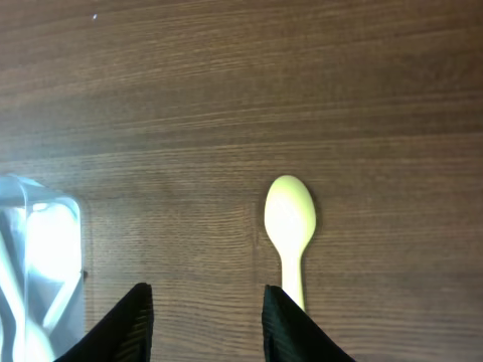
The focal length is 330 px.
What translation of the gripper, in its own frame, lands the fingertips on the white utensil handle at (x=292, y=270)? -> right by 2.2 inches / down by 2.9 inches / forward by 4.0 inches
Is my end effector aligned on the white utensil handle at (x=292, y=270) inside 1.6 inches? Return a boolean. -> false
